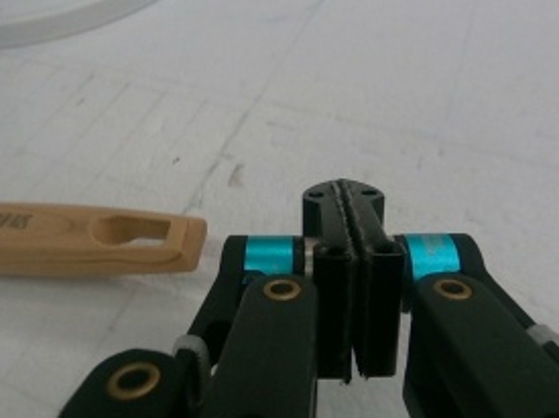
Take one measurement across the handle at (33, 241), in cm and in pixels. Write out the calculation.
True span ~ 2.1 cm
Opposite edges: (32, 276), (35, 205)
Span in pixels = sqrt((35 - 32)**2 + (276 - 205)**2) = 71 px
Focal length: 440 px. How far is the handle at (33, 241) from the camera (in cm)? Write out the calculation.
Distance = focal length * true span / span in pixels = 440 * 2.1 / 71 = 13.0 cm
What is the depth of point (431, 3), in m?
0.215
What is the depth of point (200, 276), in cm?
13.6
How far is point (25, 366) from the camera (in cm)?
12.3
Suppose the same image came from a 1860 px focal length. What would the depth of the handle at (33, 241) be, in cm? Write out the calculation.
Distance = focal length * true span / span in pixels = 1860 * 2.1 / 71 = 55.0 cm
